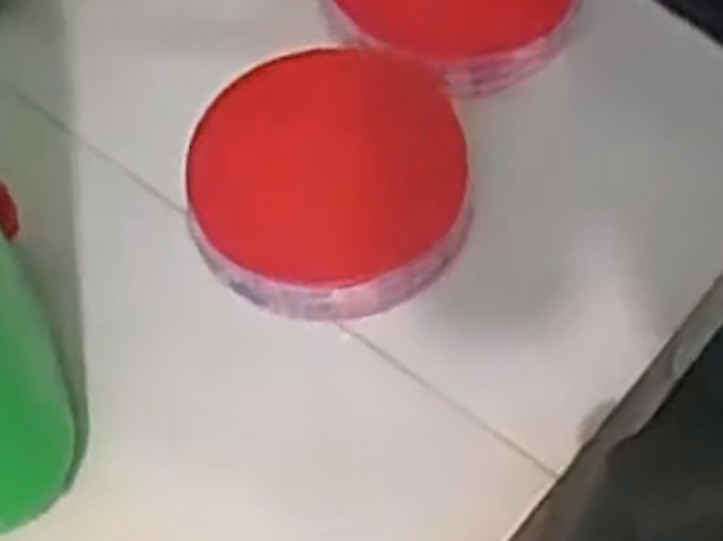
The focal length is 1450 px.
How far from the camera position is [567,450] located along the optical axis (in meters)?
0.582

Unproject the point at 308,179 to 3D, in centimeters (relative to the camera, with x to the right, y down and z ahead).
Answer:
(-2.2, -3.7, 60.4)

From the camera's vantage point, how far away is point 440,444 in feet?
1.930

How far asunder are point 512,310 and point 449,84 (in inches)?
4.16

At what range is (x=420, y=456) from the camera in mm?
586

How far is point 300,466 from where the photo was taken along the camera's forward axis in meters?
0.586

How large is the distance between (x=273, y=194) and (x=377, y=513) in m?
0.137

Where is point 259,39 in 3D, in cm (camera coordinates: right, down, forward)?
(-4.9, -11.0, 70.6)

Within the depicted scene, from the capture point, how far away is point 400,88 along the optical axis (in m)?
0.635

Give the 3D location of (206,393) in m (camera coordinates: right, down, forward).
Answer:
(-0.064, 0.051, 0.595)

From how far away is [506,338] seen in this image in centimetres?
60.3

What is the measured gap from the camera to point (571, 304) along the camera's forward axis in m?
0.604

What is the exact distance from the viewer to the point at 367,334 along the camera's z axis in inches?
23.86

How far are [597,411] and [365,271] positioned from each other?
11.0cm

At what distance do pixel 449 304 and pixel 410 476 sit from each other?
0.248 feet

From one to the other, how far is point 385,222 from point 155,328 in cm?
10.5

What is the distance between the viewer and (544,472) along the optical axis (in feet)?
1.901

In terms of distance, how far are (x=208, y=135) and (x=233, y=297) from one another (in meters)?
0.069
